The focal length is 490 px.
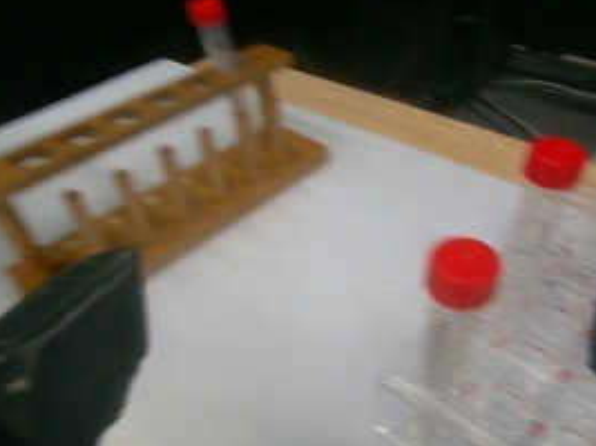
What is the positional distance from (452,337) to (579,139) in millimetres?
1629

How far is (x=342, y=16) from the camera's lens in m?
1.481

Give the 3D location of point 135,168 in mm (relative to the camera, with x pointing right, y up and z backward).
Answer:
(-140, 47, -428)

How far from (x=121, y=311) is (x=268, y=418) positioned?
180 mm

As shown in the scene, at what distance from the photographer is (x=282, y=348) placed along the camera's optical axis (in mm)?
269

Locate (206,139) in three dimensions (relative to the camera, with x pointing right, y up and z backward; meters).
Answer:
(-0.058, 0.054, -0.317)

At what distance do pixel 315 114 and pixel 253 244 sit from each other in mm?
187

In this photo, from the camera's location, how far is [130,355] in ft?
0.268

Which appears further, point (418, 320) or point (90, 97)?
point (90, 97)

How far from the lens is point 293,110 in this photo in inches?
19.15

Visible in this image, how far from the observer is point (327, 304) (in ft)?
0.957

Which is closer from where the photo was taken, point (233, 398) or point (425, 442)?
point (425, 442)

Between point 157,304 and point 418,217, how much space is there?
0.187 metres

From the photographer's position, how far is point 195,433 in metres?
0.236

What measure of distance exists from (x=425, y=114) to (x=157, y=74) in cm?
31.0

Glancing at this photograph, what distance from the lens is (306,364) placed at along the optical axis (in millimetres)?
260

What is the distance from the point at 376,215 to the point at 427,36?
4.267ft

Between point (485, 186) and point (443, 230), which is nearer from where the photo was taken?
point (443, 230)

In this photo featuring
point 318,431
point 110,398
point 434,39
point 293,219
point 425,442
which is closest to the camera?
point 110,398

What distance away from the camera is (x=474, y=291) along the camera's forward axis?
130 mm

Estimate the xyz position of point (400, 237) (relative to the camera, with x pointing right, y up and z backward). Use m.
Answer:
(0.071, -0.010, -0.331)

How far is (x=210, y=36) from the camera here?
0.335 meters

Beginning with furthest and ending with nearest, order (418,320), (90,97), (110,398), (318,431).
(90,97) > (418,320) > (318,431) > (110,398)
